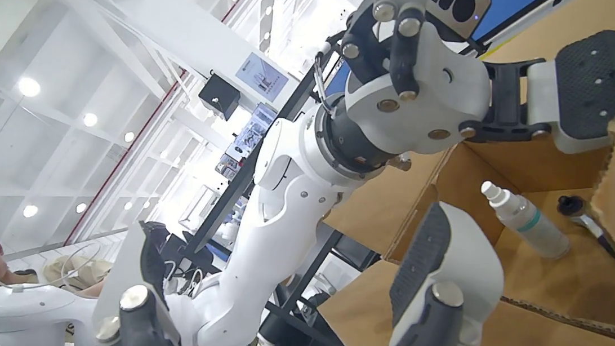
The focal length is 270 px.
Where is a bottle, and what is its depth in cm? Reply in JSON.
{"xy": [524, 227], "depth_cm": 31.3}
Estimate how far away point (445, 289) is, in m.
0.073
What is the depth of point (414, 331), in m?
0.069
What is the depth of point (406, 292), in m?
0.085
